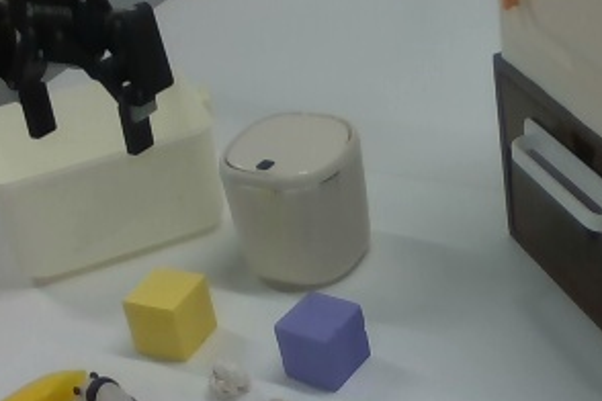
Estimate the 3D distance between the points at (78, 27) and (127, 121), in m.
0.07
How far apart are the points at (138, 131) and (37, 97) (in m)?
0.10
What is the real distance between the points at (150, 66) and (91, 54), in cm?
3.9
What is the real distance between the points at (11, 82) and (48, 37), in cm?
5.9
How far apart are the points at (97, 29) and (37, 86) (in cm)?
10.1
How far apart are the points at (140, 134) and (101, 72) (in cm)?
5.0
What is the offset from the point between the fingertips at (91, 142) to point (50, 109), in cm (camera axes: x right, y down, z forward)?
-3.4, -2.5, 2.0
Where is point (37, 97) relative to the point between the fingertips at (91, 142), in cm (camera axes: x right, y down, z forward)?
-4.0, -3.3, 0.7
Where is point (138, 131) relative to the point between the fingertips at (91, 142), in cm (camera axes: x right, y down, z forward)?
4.1, -0.4, -3.9
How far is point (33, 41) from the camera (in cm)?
83.7
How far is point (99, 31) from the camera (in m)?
0.82
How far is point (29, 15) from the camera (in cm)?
83.9
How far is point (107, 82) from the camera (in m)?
0.83
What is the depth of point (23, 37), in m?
0.84
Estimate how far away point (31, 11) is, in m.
0.84
